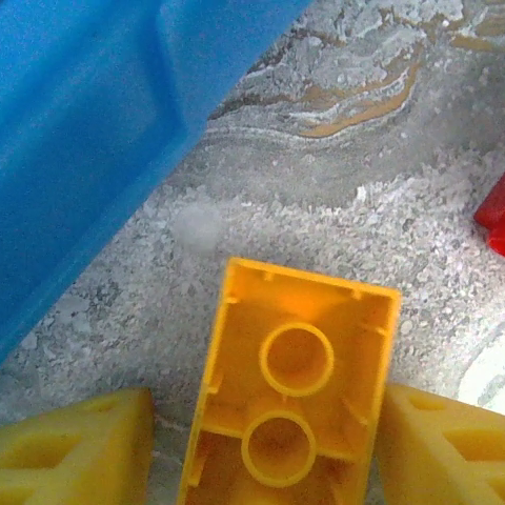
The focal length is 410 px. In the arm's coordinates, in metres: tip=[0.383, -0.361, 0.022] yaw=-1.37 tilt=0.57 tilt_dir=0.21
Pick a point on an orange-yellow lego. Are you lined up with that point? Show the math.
Orange-yellow lego: at (283, 433)
Where the gripper would land: (260, 408)
Offset right in the picture ~ 0.005 m
Offset up in the picture ~ -0.003 m
Picture right, in the arm's axes = (cos(yaw), sin(yaw)) = (cos(-1.37), sin(-1.37)) = (0.199, -0.980)
Picture up, in the arm's axes = (-sin(yaw), cos(yaw)) = (0.980, 0.199)
Move = offset right * picture right + offset up * picture up = 0.005 * (0.199, -0.980) + (-0.003) * (0.980, 0.199) = (-0.002, -0.005) m
Target = tip + move = (0.383, -0.361) + (-0.002, -0.005) = (0.381, -0.366) m
Distance to move = sqrt((-0.002)**2 + (-0.005)**2) = 0.005 m
Lined up (within 0.02 m)? 0.005 < 0.02, so yes
